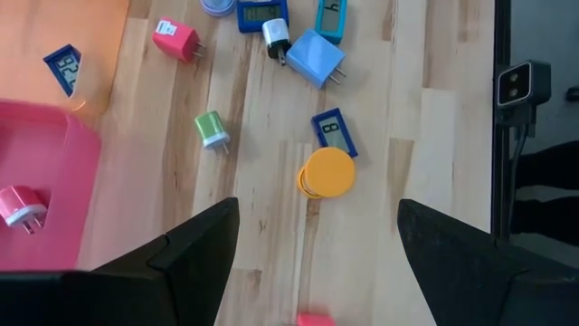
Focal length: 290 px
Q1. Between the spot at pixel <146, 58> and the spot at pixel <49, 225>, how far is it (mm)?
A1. 212 millimetres

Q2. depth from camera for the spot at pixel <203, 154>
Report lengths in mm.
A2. 348 millimetres

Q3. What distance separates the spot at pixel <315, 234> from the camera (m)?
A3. 0.343 metres

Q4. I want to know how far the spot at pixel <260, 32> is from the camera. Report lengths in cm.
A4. 36.8 centimetres

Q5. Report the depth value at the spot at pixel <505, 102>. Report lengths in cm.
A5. 35.1 centimetres

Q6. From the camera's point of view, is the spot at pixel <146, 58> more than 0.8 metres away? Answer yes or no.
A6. No

